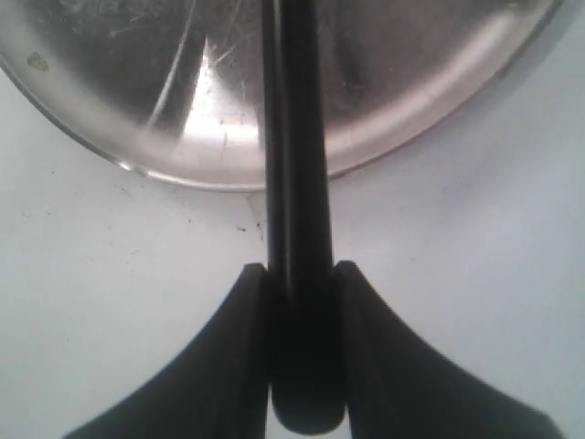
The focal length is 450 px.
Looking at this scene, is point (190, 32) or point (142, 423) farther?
point (190, 32)

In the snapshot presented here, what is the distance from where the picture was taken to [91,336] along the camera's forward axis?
8.61 inches

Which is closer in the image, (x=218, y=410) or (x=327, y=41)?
(x=218, y=410)

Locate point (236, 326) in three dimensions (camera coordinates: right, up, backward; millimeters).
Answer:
(-11, -25, -88)

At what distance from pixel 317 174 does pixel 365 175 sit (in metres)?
0.077

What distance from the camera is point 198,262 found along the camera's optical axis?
20.5cm

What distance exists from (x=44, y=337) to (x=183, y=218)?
0.316ft

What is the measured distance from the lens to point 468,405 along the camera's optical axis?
6.2 cm

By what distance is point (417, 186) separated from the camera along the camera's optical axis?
18.2cm

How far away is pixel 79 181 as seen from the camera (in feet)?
0.712

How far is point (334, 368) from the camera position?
73mm

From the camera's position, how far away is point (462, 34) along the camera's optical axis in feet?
0.562

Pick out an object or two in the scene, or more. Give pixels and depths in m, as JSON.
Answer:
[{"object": "knife handle", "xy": [297, 183], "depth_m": 0.112}, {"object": "plate", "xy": [184, 91], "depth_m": 0.196}]

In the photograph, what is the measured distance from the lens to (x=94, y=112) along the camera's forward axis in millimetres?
203

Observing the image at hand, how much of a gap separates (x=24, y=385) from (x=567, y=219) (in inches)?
10.25

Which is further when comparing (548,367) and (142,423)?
(548,367)

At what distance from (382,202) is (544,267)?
0.065 meters

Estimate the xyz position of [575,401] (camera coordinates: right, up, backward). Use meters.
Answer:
(0.109, -0.077, -0.173)
